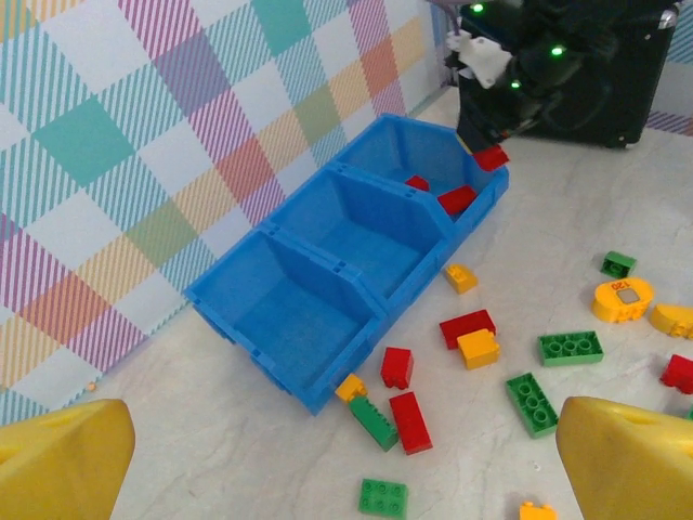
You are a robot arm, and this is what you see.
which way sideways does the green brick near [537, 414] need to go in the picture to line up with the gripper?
left

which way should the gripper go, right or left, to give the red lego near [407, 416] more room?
left

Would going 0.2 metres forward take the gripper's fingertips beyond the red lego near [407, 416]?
no

